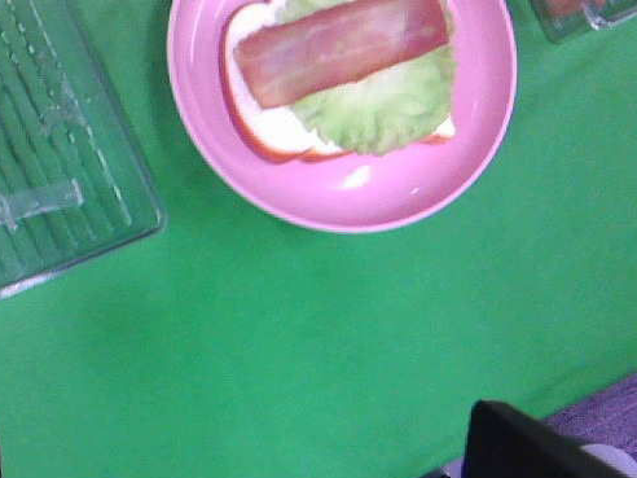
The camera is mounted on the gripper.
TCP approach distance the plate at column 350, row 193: 0.288m
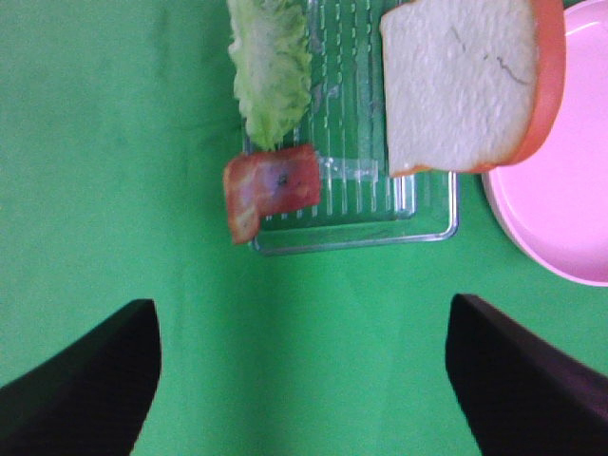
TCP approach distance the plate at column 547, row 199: 0.238m
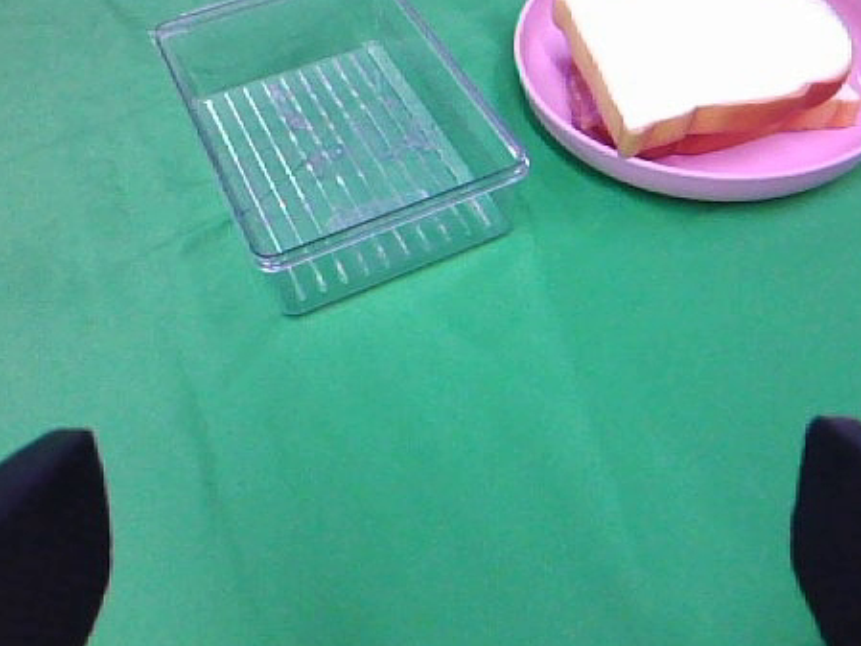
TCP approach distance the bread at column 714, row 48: 0.394m
